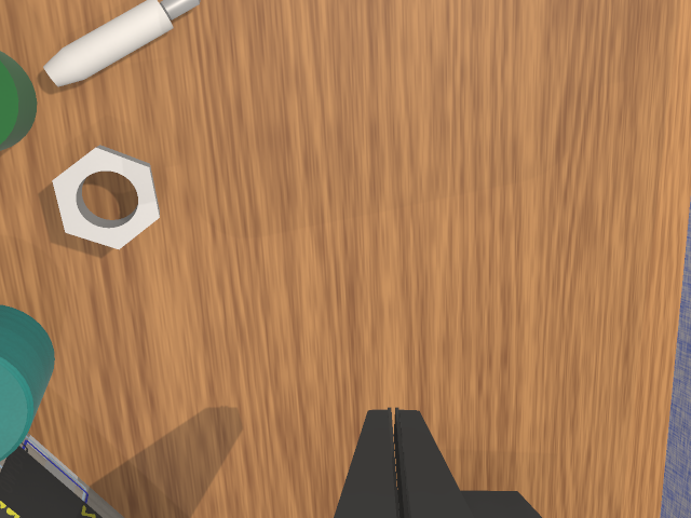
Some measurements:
distance from camera to point <327, 249> - 8.3 inches
Euclidean distance the nut @ <96, 225> to the plug @ <114, 40> - 2.0 inches
depth to the nut @ <96, 225> - 6.9 inches
estimated 3D distance, point <327, 249> to point <501, 163> - 2.9 inches
point <458, 22> vs the plug @ <114, 40> nearer camera - the plug @ <114, 40>
farther of point <438, 365> and point <173, 228> - point <438, 365>
point <501, 163> behind point <17, 154> (depth) - 1.8 inches
